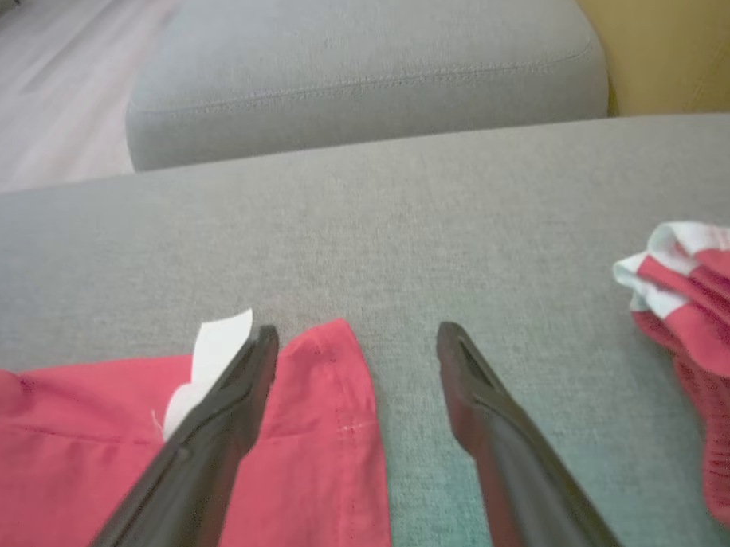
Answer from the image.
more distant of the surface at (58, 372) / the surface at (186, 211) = surface at (186, 211)
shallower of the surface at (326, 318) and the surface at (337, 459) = surface at (337, 459)
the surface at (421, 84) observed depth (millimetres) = 409
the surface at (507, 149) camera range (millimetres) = 265
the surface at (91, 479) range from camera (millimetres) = 135
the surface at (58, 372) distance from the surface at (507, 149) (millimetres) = 279
